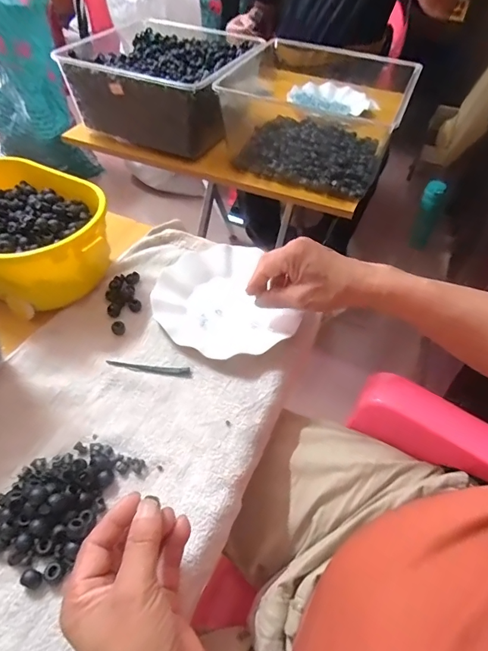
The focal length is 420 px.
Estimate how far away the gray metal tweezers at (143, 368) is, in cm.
46.3
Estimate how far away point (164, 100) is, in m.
0.774
